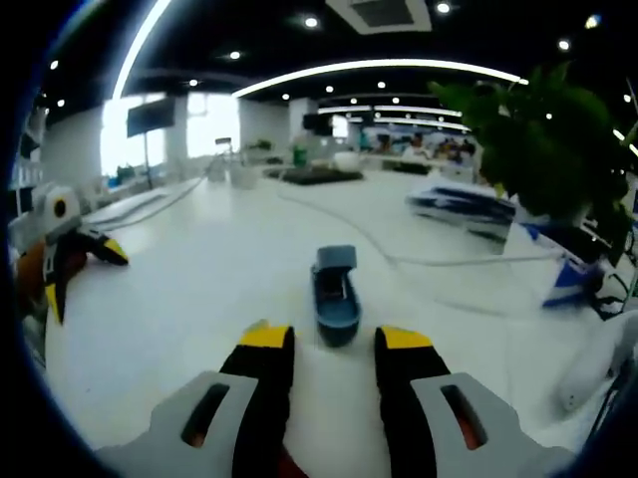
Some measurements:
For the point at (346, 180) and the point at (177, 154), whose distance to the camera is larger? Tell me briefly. The farther one is the point at (177, 154).
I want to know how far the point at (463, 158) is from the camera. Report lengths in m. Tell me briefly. 3.52m.
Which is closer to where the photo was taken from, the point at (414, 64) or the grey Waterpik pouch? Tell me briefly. This photo doesn't show any grey Waterpik pouch.
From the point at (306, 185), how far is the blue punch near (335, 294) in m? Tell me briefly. 0.49m
